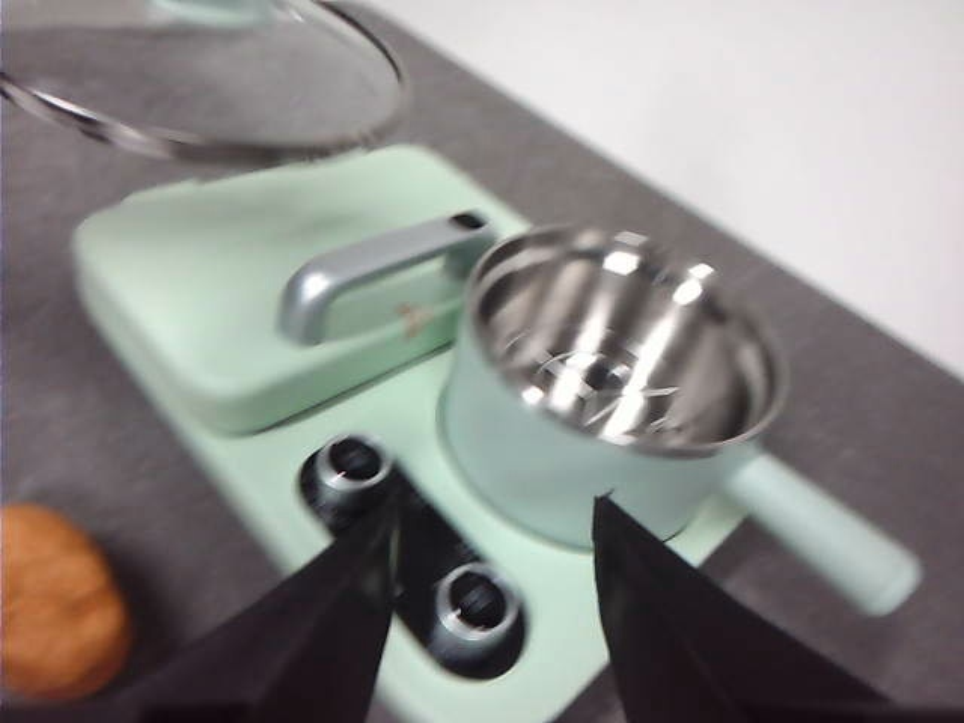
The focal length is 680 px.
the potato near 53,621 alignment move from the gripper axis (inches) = left: 6.9 and down: 4.8
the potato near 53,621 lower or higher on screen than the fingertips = lower
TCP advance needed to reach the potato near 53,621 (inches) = 4.3
